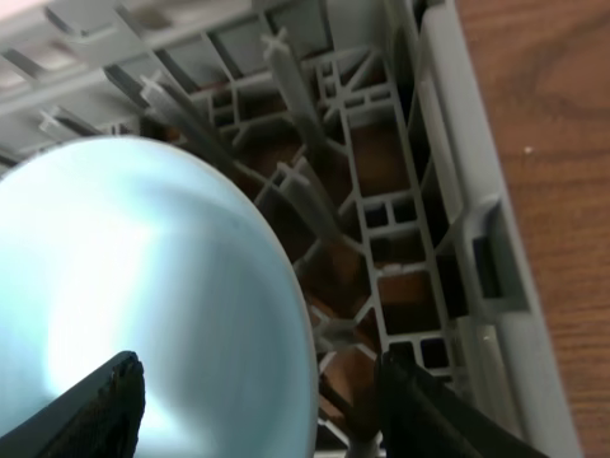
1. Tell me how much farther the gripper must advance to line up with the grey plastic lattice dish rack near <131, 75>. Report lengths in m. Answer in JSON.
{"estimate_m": 0.184}
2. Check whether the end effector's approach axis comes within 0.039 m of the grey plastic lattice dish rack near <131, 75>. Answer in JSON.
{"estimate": false}
